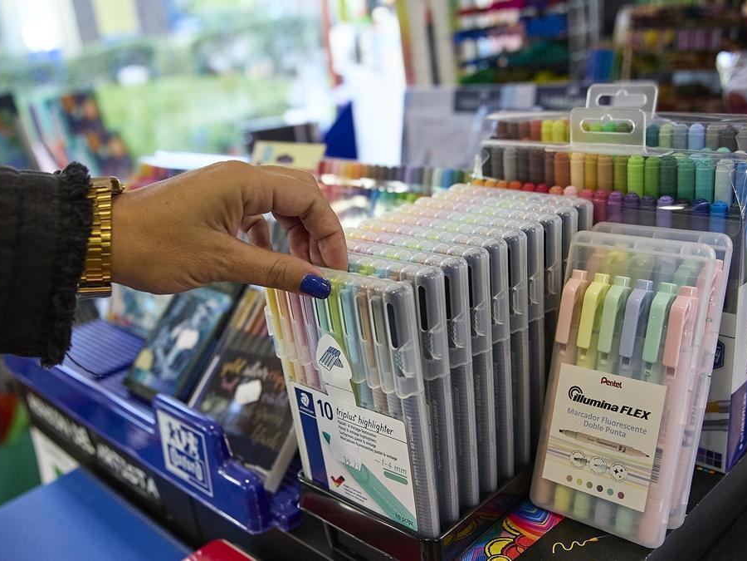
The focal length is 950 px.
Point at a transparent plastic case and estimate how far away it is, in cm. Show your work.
Pixel: (645, 354)
Edge pixels: (602, 528), (645, 238)
Apparent size = √((645 − 602)² + (528 − 238)²) = 293 px
Real size ≈ 16.1 cm
Distance = focal length × real size ÷ apparent size = 950 × 16.1 ÷ 293 = 52.2 cm
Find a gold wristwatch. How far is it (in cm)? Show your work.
Pixel: (100, 239)
Edge pixels: (94, 297), (106, 178)
Apparent size = √((106 − 94)² + (297 − 178)²) = 120 px
Real size ≈ 6.4 cm
Distance = focal length × real size ÷ apparent size = 950 × 6.4 ÷ 120 = 50.7 cm
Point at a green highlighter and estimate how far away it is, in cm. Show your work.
Pixel: (656, 332)
Edge pixels: (649, 381), (665, 282)
Apparent size = √((665 − 649)² + (381 − 282)²) = 100 px
Real size ≈ 5.3 cm
Distance = focal length × real size ÷ apparent size = 950 × 5.3 ÷ 100 = 50.4 cm
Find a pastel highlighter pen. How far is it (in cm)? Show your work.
Pixel: (672, 412)
Edge pixels: (652, 542), (689, 287)
Apparent size = √((689 − 652)² + (542 − 287)²) = 258 px
Real size ≈ 13.7 cm
Distance = focal length × real size ÷ apparent size = 950 × 13.7 ÷ 258 = 50.4 cm
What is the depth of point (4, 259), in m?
0.482
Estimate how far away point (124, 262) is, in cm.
50.9
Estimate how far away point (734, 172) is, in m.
0.544
